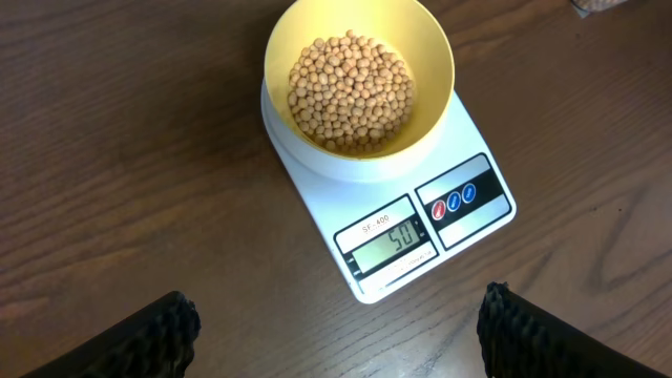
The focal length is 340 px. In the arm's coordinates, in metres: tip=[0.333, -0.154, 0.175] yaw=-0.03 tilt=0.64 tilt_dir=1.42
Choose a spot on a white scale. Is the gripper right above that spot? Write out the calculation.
White scale: at (494, 205)
Where the gripper would land: (317, 273)
Error right in the picture ≈ 0.140 m
Error up in the picture ≈ 0.054 m
Picture right, in the arm's axes = (cos(yaw), sin(yaw)) = (cos(-0.03), sin(-0.03)) = (1.000, -0.030)
Picture up, in the arm's axes = (-sin(yaw), cos(yaw)) = (0.030, 1.000)
Move = error right × picture right + error up × picture up = 0.140 × (1.000, -0.030) + 0.054 × (0.030, 1.000) = (0.142, 0.050) m
Target = tip + move = (0.333, -0.154) + (0.142, 0.050) = (0.475, -0.104) m
Length of the move = √(0.142² + 0.050²) = 0.151 m
Lined up (within 0.02 m)? 0.151 ≥ 0.02, so no
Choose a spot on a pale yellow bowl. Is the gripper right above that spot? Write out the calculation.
Pale yellow bowl: at (431, 53)
Where the gripper would land: (317, 273)
Error right in the picture ≈ 0.072 m
Error up in the picture ≈ 0.148 m
Picture right, in the arm's axes = (cos(yaw), sin(yaw)) = (cos(-0.03), sin(-0.03)) = (1.000, -0.030)
Picture up, in the arm's axes = (-sin(yaw), cos(yaw)) = (0.030, 1.000)
Move = error right × picture right + error up × picture up = 0.072 × (1.000, -0.030) + 0.148 × (0.030, 1.000) = (0.076, 0.146) m
Target = tip + move = (0.333, -0.154) + (0.076, 0.146) = (0.409, -0.008) m
Length of the move = √(0.076² + 0.146²) = 0.165 m
Lined up (within 0.02 m)? 0.165 ≥ 0.02, so no
